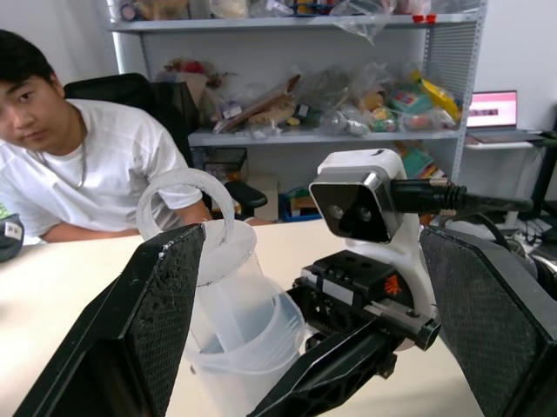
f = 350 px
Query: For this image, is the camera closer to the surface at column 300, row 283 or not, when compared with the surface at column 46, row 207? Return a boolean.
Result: true
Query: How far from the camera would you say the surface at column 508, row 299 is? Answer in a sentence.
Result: I'd say 6.5 cm.
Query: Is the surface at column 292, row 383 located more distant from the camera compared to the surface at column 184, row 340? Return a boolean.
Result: true
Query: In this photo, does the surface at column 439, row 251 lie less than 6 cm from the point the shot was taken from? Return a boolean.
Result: false
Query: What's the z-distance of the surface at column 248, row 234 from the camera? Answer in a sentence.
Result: I'd say 17.5 cm.
